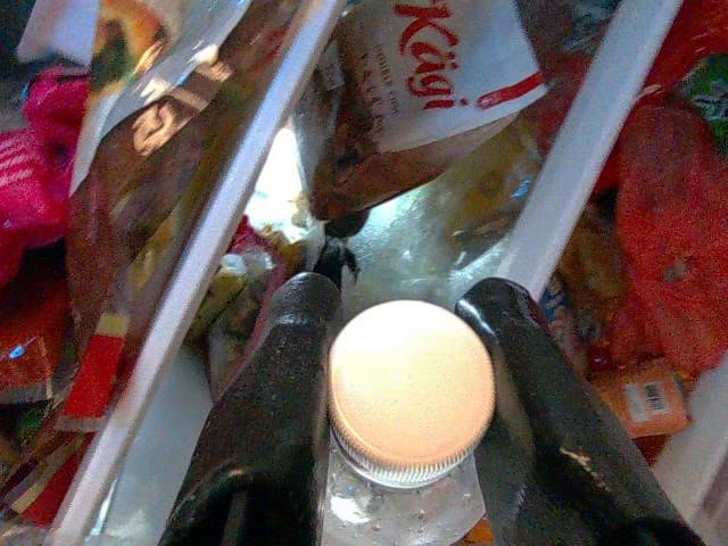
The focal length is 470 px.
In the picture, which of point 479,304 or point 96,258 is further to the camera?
point 96,258

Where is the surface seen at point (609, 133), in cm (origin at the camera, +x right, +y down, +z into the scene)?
(13.0, -7.4, 24.6)

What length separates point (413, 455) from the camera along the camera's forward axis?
6.9 centimetres

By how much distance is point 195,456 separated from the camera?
0.06 metres

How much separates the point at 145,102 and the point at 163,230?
0.151 ft

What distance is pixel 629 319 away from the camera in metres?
0.31

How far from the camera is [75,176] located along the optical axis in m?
0.16

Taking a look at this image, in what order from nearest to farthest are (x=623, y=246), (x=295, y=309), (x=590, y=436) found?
(x=590, y=436) → (x=295, y=309) → (x=623, y=246)

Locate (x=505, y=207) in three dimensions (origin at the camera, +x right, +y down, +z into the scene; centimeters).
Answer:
(9.5, -4.4, 31.5)

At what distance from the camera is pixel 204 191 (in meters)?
0.18

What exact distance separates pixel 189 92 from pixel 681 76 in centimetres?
29.5

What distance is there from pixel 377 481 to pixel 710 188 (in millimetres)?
314

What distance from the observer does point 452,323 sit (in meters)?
0.08

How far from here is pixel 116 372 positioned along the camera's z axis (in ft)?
0.54

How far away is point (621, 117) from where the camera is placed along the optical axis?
0.802ft

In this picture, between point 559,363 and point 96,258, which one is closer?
point 559,363

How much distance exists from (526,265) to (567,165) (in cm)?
6.0

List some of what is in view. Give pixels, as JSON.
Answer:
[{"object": "clear bottle", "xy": [410, 394]}]
